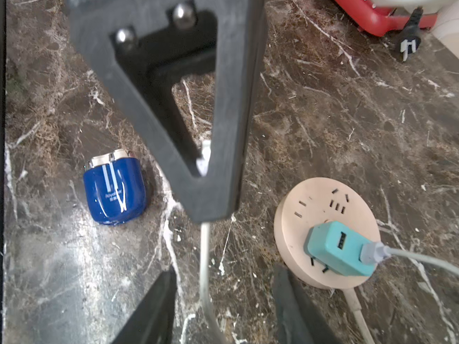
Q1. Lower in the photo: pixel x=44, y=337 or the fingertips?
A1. Pixel x=44, y=337 is lower in the photo.

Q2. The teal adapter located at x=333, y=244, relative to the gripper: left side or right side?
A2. For the teal adapter located at x=333, y=244, it's right.

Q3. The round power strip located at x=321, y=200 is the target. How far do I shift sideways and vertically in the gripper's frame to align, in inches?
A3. Move 4.0 inches right and 2.6 inches down.

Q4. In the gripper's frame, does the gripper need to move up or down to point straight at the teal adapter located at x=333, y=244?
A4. It's down in the gripper's frame.

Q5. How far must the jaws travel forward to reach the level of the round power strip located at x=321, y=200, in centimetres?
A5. 13.6 centimetres in the pointing direction.

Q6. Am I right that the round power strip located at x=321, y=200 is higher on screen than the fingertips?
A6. Yes.

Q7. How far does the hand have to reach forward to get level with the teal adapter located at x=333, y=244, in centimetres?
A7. About 7.0 centimetres along the axis.

